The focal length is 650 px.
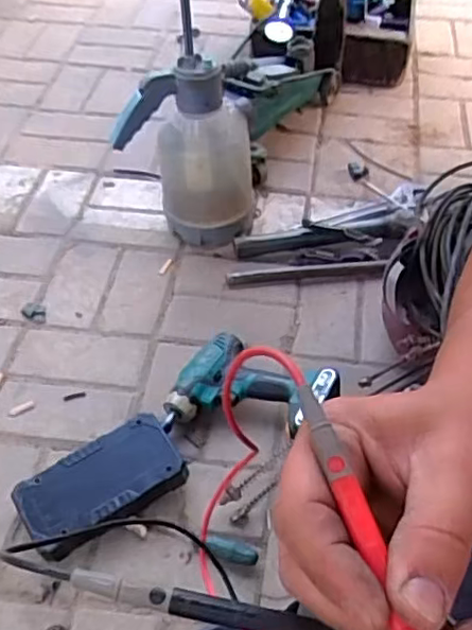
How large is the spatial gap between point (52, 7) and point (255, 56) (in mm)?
644

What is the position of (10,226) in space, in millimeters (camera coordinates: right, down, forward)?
(-385, -148, 1137)

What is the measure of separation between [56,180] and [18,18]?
65.7cm

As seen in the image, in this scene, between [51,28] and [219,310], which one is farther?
[51,28]

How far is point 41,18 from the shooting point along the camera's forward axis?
1642mm

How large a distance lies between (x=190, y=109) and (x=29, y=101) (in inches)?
22.64

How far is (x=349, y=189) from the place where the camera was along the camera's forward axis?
121.4 cm

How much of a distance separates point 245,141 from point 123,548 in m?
0.65

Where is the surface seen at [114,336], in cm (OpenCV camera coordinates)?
(-18.1, 3.4, 96.9)

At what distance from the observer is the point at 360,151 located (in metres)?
1.31

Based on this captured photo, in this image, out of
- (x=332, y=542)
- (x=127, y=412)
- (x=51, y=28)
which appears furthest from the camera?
(x=51, y=28)

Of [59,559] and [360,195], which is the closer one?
[59,559]

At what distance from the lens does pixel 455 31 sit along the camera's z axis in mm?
1640

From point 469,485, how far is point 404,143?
121.0cm

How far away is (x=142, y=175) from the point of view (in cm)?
124.2

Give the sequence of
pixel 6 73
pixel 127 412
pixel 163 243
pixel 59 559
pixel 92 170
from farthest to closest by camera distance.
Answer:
pixel 6 73 > pixel 92 170 > pixel 163 243 > pixel 127 412 > pixel 59 559

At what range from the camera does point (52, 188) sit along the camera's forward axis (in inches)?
47.68

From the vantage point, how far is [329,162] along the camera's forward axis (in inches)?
50.50

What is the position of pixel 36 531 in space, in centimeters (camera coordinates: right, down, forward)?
(-22.9, 24.8, 72.3)

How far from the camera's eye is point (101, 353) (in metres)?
0.94

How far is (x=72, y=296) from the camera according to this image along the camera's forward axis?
102.2 cm

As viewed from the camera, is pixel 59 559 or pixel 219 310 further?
pixel 219 310

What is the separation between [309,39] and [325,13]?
56 millimetres
